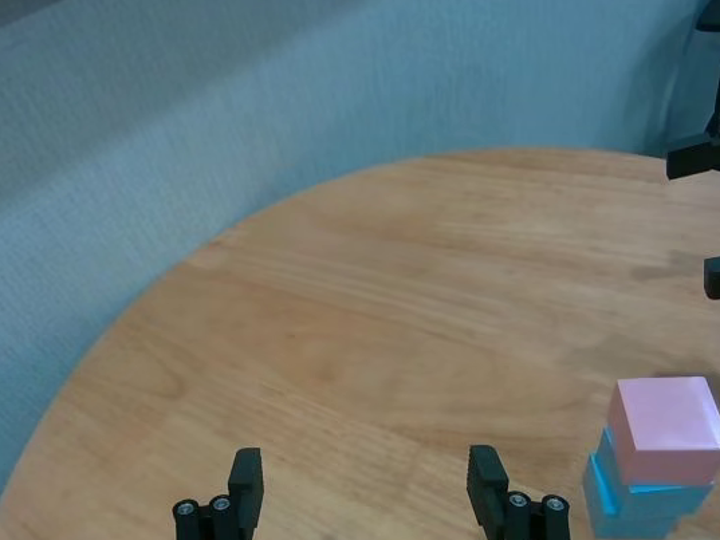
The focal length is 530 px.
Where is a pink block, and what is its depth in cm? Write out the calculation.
Location: (673, 441)
Endpoints: (670, 378), (670, 484)
Size in the image = 484 - 378 = 106 px
True size ~ 3.9 cm
Depth = focal length * true size / size in the image = 530 * 3.9 / 106 = 19.5 cm
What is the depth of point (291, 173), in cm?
51.8
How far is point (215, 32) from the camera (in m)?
0.404
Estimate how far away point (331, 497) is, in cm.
29.1
